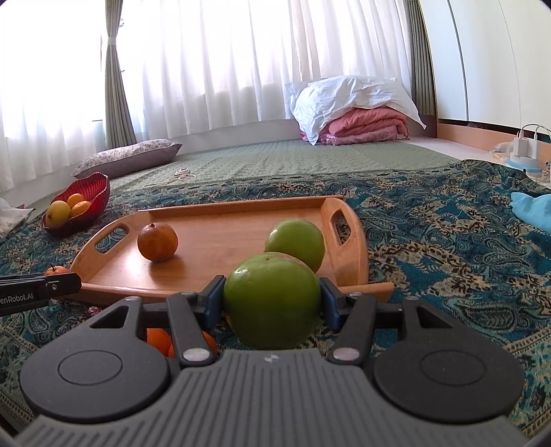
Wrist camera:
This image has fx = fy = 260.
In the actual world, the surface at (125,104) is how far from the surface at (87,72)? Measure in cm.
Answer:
42.9 centimetres
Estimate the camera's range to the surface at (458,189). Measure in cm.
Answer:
45.6 centimetres
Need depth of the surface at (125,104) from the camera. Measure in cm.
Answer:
151.0 centimetres
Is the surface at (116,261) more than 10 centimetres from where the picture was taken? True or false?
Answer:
true
